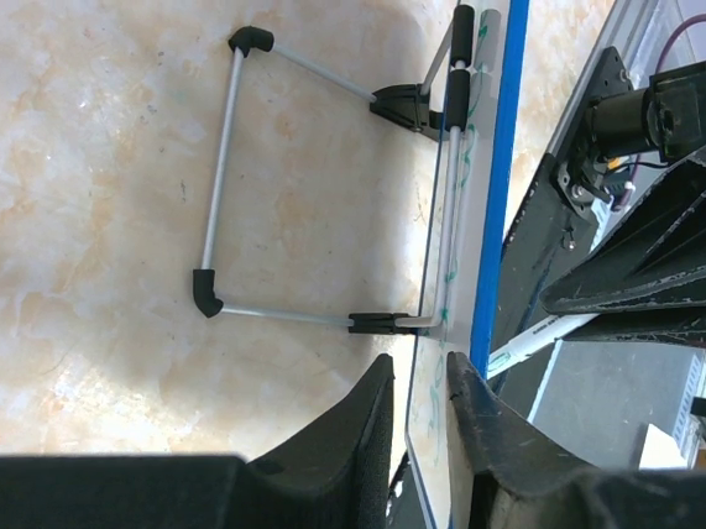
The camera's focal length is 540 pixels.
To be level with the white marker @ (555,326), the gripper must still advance 5 centimeters.
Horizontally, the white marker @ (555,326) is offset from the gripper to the right.
